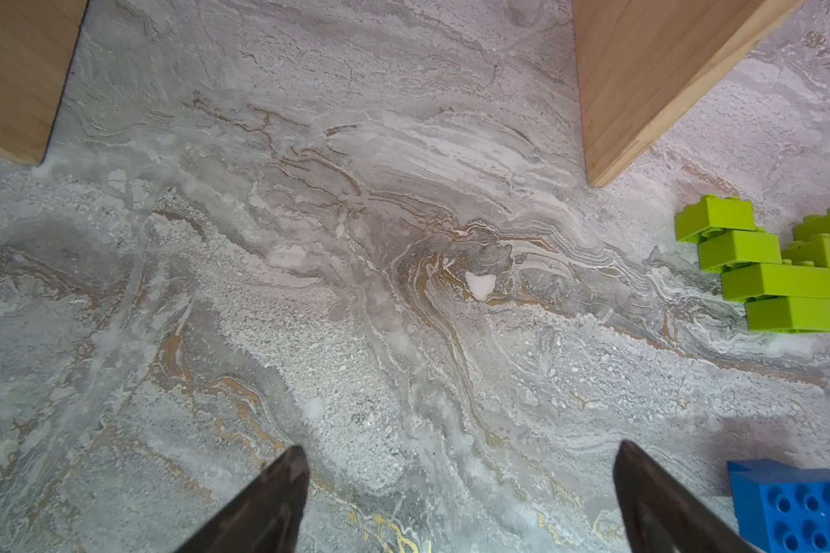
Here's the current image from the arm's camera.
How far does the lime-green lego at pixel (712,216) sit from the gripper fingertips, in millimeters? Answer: Estimated at 221 millimeters.
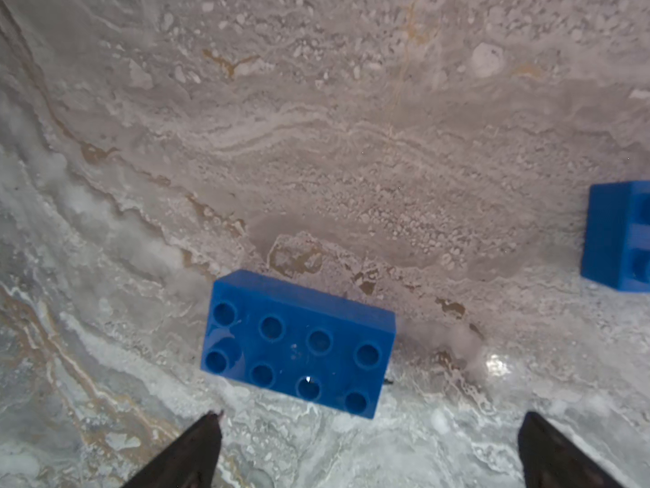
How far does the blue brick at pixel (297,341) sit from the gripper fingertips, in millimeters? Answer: Estimated at 34 millimeters.
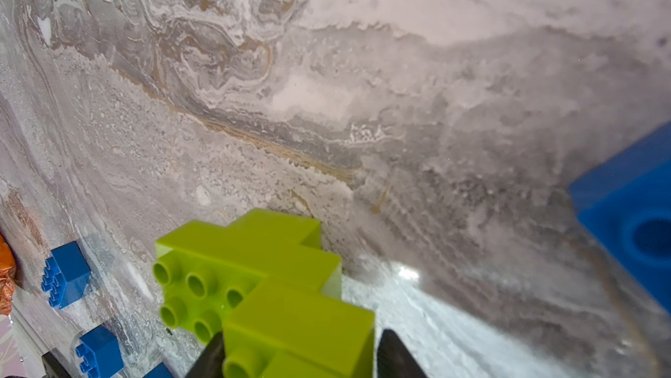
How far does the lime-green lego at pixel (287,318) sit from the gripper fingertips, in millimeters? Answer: Estimated at 19 millimeters.
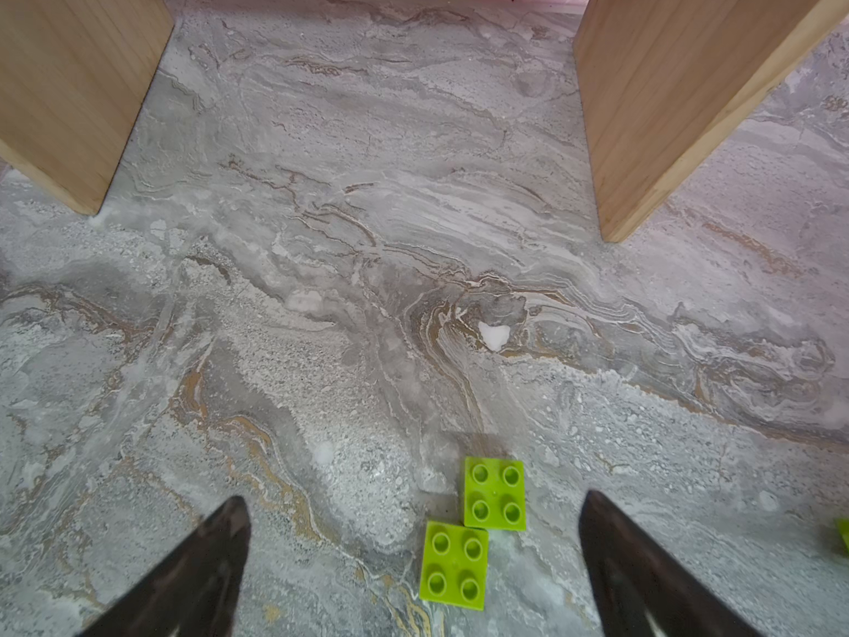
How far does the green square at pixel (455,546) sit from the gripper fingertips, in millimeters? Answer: Estimated at 116 millimeters.
